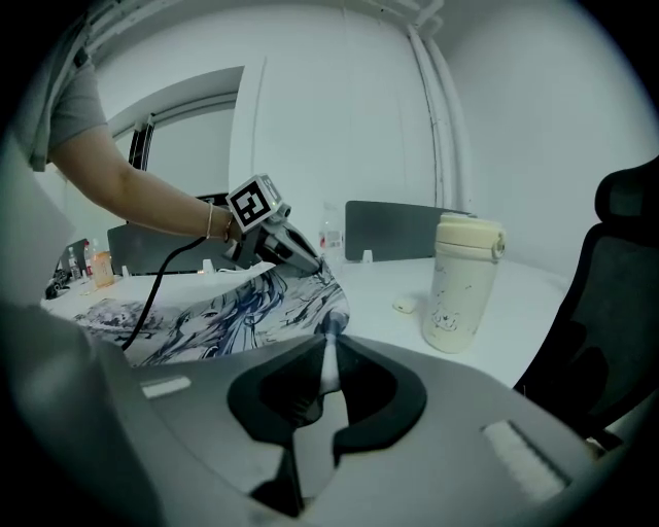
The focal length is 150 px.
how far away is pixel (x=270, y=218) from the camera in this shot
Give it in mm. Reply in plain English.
In this image, the depth of pixel (x=270, y=218) is roughly 238 millimetres.

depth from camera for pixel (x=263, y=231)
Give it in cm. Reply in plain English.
The distance from the camera to pixel (x=263, y=231) is 23.4 centimetres.

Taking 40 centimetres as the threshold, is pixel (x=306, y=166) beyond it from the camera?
yes

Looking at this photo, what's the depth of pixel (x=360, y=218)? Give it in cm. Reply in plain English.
The camera is separated from pixel (x=360, y=218) by 59.4 centimetres.

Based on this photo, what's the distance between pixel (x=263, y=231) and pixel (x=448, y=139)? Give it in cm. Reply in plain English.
Pixel (x=263, y=231) and pixel (x=448, y=139) are 122.7 centimetres apart.

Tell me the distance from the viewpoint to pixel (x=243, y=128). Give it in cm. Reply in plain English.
Pixel (x=243, y=128) appears at a camera distance of 49.3 centimetres.

